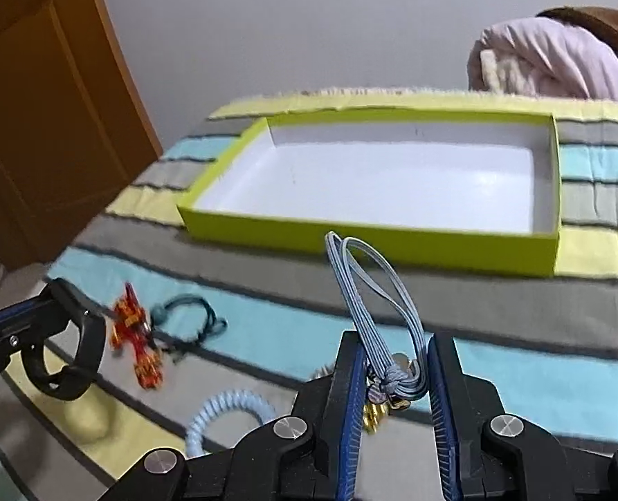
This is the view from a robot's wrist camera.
Of pixel (164, 118) and pixel (162, 255), which is a longer way from the camera?
A: pixel (162, 255)
B: pixel (164, 118)
Answer: B
Of pixel (482, 65) and pixel (114, 347), which is a longer way from the camera?
A: pixel (114, 347)
B: pixel (482, 65)
Answer: B
Of pixel (216, 40) and pixel (592, 349), which is a longer way from the camera?
A: pixel (592, 349)
B: pixel (216, 40)
Answer: B
For the log: distance between pixel (482, 65) and pixel (592, 349)?
A: 354 millimetres
B: 1042 millimetres
C: 607 millimetres
Answer: C
What is the distance between pixel (162, 255) and pixel (422, 337), measured point to point?
A: 272 millimetres
B: 473 millimetres
Answer: A
Estimate the camera's range to pixel (422, 337).
A: 82 millimetres
B: 132 millimetres
Answer: B
